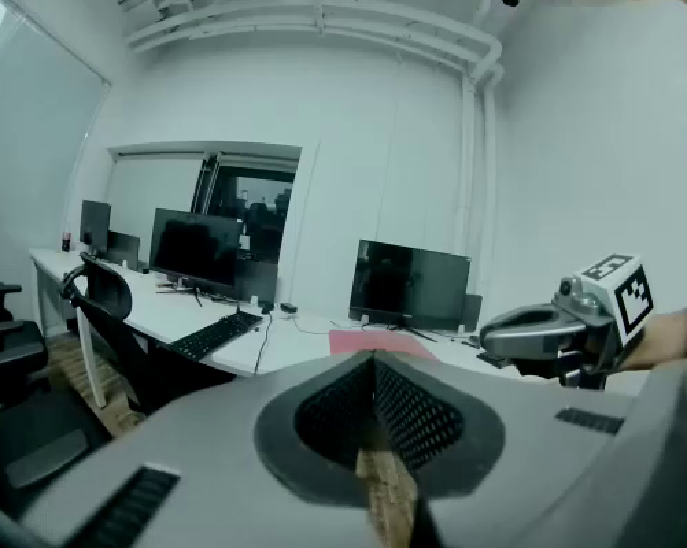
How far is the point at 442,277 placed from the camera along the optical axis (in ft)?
3.375

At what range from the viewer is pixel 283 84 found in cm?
116.8

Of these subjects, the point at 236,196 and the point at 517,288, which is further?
the point at 236,196

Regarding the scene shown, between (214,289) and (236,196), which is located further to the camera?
(236,196)

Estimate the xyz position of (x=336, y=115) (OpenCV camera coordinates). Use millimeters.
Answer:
(-71, -1082, 1186)

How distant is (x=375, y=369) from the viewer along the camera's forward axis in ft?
0.348

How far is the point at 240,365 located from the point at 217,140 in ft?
4.910

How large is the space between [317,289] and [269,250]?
0.554 metres

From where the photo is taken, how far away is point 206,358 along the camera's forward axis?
0.586 m

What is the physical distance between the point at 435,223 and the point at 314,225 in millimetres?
779

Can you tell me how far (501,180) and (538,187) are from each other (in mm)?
304

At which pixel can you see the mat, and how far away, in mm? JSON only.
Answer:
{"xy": [379, 343], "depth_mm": 937}

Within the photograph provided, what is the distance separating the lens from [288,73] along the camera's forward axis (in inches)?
45.69

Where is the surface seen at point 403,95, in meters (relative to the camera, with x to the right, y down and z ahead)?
(0.420, -1.320, 1.157)

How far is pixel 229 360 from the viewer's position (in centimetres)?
61.9

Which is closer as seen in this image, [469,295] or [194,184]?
[469,295]

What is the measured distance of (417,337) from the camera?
1.049m

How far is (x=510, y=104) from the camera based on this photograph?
0.952m
